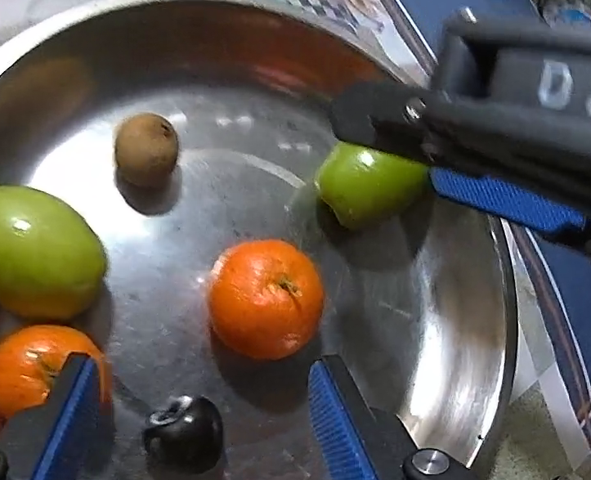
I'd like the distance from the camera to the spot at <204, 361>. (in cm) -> 17.6
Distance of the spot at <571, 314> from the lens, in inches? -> 10.7
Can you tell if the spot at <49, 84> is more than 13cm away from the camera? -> Yes
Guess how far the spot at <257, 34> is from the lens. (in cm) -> 20.3
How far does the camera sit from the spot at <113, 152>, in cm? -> 17.0
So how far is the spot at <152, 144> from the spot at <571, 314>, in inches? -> 10.0
